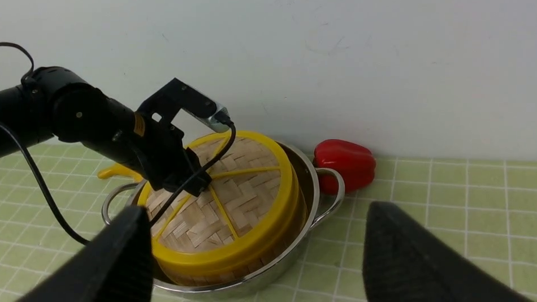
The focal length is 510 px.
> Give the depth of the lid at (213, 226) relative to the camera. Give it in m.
0.647
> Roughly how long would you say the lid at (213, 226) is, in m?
0.201
